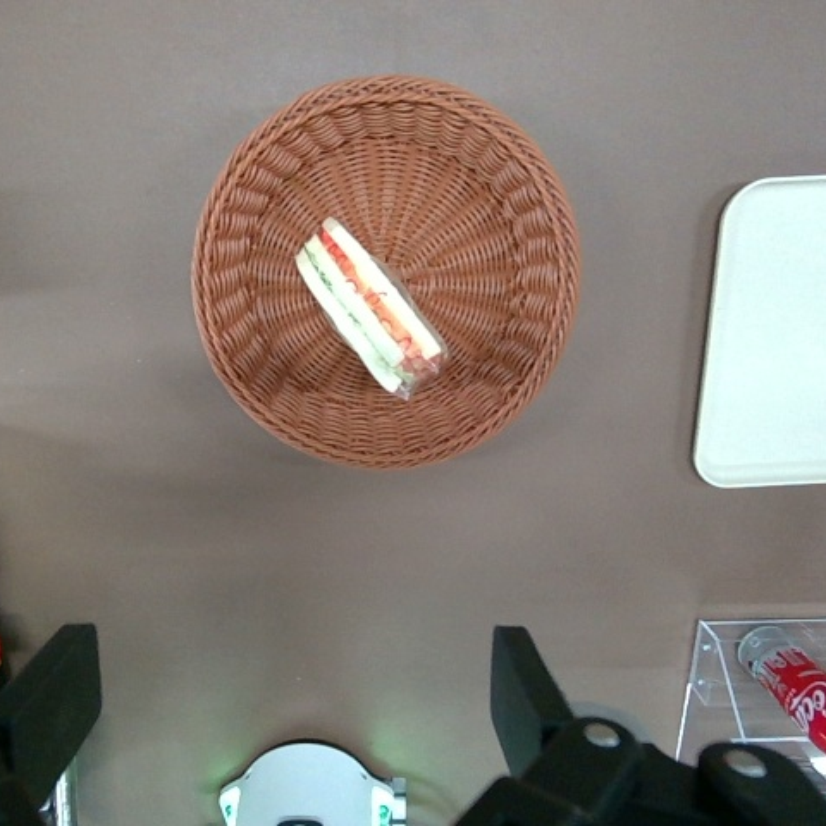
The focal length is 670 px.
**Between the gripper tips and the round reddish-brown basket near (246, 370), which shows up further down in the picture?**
the gripper tips

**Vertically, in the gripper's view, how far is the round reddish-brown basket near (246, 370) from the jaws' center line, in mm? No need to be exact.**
30 millimeters up

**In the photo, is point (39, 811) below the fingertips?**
yes

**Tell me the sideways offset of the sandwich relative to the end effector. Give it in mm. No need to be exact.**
27 millimeters right

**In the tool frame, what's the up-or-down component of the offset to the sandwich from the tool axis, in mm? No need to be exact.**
78 millimeters up

